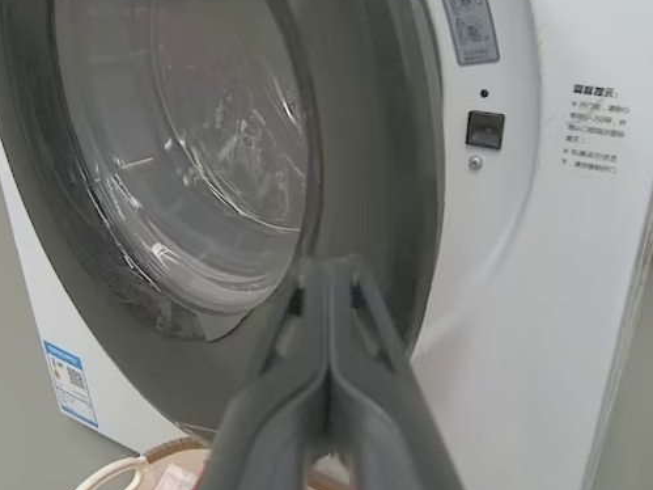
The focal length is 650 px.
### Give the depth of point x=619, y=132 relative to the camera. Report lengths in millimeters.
334 millimeters

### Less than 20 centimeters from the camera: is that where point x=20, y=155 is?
no

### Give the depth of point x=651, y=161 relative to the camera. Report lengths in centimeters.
33.3 centimeters

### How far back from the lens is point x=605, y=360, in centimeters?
39.7 centimeters

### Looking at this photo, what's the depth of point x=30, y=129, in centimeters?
54.5 centimeters

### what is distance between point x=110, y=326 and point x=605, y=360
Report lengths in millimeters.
397 millimeters

